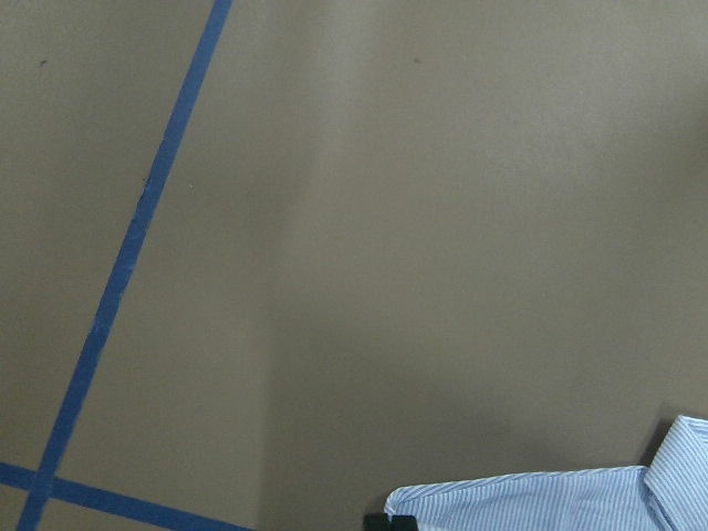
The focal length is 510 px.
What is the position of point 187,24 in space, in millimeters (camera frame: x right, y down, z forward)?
(-97, -141, 298)

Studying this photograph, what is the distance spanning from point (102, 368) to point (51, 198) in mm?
95

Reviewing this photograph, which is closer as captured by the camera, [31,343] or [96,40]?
[31,343]

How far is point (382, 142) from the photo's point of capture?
0.302 m

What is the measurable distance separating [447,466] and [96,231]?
227mm

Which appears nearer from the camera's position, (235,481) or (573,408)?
(235,481)

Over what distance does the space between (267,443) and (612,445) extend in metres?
0.194

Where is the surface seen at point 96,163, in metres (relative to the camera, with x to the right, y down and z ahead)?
(-0.140, -0.057, 0.280)

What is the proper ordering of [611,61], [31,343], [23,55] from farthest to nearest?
1. [611,61]
2. [23,55]
3. [31,343]

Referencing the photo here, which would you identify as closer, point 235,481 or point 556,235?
point 235,481

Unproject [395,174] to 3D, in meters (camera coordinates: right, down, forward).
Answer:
(0.024, -0.055, 0.300)

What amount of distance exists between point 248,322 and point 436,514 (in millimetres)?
143

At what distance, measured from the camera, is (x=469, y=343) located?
0.290m

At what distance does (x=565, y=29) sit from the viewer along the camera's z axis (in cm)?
32.9

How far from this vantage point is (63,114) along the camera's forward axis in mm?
282

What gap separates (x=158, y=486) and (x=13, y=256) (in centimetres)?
14.1

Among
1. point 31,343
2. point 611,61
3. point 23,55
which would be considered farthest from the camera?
point 611,61

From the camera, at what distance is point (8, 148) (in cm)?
27.5

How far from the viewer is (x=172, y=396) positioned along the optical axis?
0.267 m

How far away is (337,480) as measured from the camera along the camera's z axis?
0.270m

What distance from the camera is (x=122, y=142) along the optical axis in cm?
28.3

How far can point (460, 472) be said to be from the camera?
27.9 cm

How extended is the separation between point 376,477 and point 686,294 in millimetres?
215
